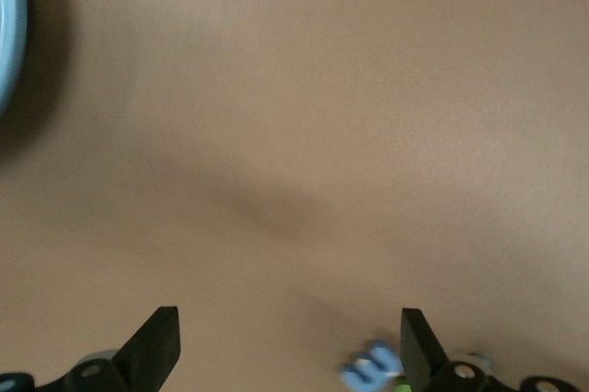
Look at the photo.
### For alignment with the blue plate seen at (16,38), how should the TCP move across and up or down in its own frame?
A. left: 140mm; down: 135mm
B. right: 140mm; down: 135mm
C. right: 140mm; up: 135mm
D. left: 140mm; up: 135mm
D

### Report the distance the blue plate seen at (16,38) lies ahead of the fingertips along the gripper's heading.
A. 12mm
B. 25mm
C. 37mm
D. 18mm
C

